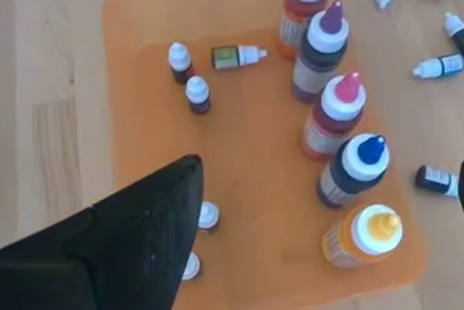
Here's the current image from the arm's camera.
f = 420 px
Input: If an ultrasonic sensor beside the lens pinged both, which echo would return last: the small dark bottle located at 462,35 or the lid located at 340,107?
Output: the small dark bottle
Input: Taking x as the pixel column, increasing rightward, which object would argmax over x return: the lid or the small white-capped bottle located at 441,66?
Output: the small white-capped bottle
Input: Suppose the small white-capped bottle located at 441,66 leans over sideways onto the lid. Which side of the small white-capped bottle located at 441,66 should be propped, right or left, camera's view?
Output: left
Input: If a photographer sorted just the lid and the small dark bottle located at 462,35 into near and far layers, would the small dark bottle located at 462,35 go in the background or the foreground?
Output: the background
